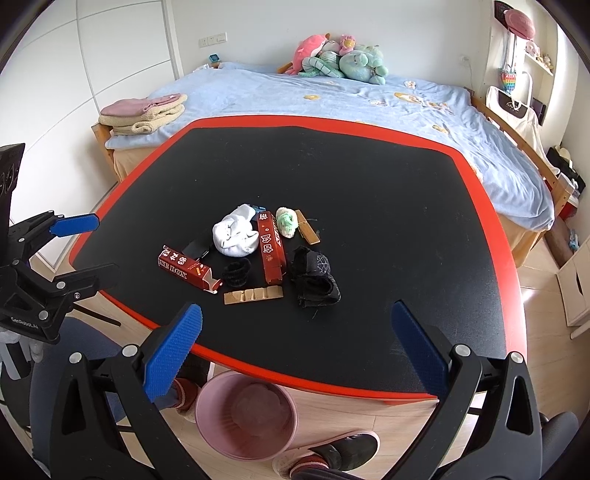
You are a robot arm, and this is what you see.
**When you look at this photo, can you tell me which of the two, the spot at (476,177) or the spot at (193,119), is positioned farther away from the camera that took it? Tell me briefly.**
Looks like the spot at (193,119).

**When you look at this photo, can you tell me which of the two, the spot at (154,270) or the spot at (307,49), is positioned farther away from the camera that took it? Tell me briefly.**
Looks like the spot at (307,49).

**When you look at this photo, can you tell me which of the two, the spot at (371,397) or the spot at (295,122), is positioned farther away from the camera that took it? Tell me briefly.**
Looks like the spot at (295,122).

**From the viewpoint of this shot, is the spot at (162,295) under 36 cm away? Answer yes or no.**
Yes

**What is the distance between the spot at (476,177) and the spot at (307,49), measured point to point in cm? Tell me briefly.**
125.5 cm

